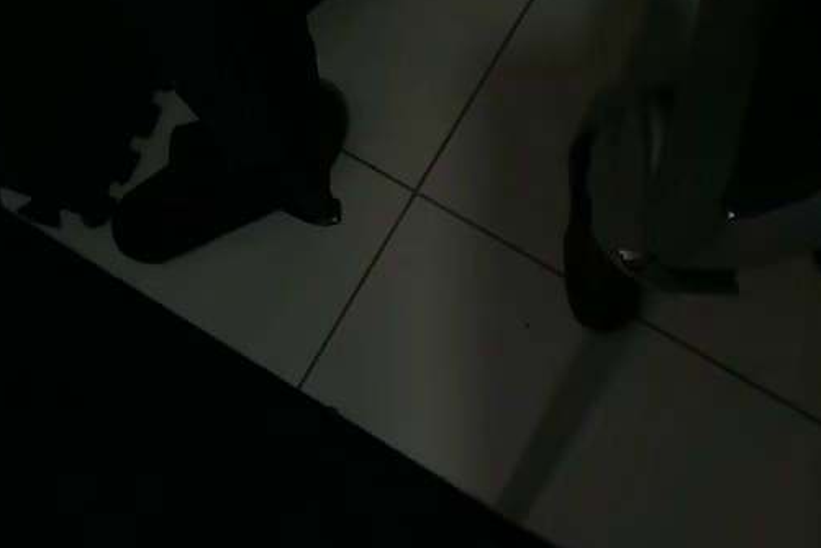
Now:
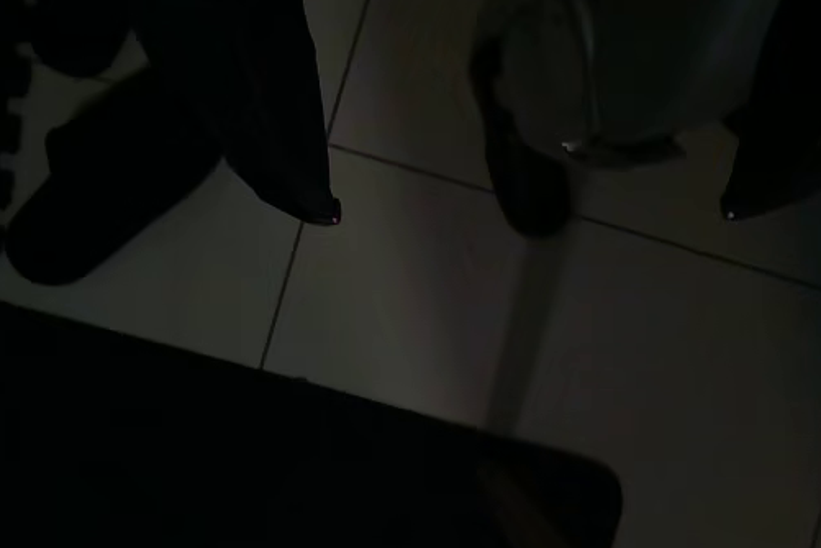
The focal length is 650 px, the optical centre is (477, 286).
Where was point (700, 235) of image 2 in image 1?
[767, 372]
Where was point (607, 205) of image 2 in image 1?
[675, 317]
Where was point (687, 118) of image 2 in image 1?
[732, 259]
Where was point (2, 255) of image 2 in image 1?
[107, 224]
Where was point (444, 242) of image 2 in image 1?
[503, 312]
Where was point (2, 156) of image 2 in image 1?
[135, 139]
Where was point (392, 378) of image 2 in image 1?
[418, 432]
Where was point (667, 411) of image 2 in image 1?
[690, 546]
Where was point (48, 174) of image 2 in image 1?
[166, 163]
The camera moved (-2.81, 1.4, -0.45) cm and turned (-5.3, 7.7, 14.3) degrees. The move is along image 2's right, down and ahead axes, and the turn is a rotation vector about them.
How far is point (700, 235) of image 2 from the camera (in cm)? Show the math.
Same point in image 1: (767, 372)
Lens distortion: small
With the camera's turn undone = (767, 372) rotated by (5.3, -7.7, -14.3) degrees = (672, 249)
Shift in x = 672 - 700 = -28 px
Pixels from centre = 672 - 477 = 195 px
Depth = (focal length * move right - pixels from centre * move ahead) / shift = (650 * (-2.81) - 195 * (-0.45)) / (-28) = (-1826.5 - (-87.75)) / (-28) = -1738.75 / (-28) = 62.1 cm
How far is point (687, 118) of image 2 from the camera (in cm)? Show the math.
Same point in image 1: (732, 259)
Lens distortion: small
With the camera's turn undone = (732, 259) rotated by (5.3, -7.7, -14.3) degrees = (618, 151)
Shift in x = 618 - 687 = -69 px
Pixels from centre = 618 - 477 = 141 px
Depth = (focal length * move right - pixels from centre * move ahead) / shift = (650 * (-2.81) - 141 * (-0.45)) / (-69) = (-1826.5 - (-63.45)) / (-69) = -1763.05 / (-69) = 25.6 cm
